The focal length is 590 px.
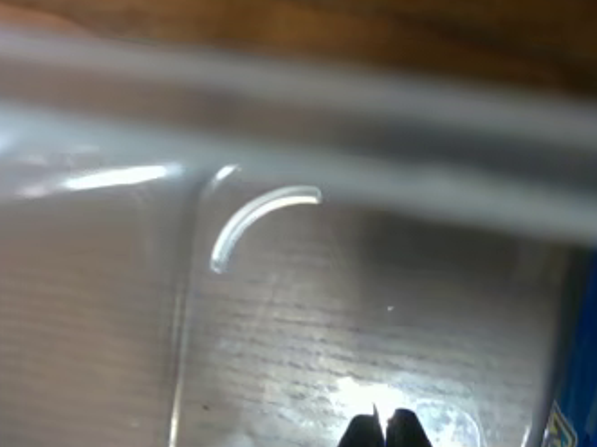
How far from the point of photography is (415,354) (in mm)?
133

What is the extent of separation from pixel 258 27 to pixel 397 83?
34 mm

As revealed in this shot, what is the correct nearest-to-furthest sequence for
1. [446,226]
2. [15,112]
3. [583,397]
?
[583,397]
[446,226]
[15,112]

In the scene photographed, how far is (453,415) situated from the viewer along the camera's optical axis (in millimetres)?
132

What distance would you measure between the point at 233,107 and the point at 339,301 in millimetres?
51

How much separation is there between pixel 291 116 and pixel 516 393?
3.21 inches

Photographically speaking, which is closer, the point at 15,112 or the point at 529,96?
the point at 529,96

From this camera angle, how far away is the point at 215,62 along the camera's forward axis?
0.138 meters

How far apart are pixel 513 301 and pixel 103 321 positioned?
10.1 centimetres

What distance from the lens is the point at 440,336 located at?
0.429 feet

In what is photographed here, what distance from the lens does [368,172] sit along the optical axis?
0.131m

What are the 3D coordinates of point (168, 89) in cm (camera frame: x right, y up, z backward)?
(-2.9, 3.1, -14.2)

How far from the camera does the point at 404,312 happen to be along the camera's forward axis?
13.3 centimetres

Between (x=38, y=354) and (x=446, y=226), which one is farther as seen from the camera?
(x=38, y=354)

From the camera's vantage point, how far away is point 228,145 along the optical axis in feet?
0.458

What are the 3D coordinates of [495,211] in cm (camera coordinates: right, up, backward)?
(4.3, 0.3, -12.5)

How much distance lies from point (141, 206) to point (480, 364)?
3.49 inches

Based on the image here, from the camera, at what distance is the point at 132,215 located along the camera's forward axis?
5.84 inches

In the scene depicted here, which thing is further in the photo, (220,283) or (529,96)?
(220,283)

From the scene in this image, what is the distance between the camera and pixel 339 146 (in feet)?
0.435

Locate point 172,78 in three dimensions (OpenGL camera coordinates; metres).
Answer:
(-0.028, 0.033, -0.141)

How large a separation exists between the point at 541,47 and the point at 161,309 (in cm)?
10.7

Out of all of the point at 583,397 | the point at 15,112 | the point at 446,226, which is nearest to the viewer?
the point at 583,397
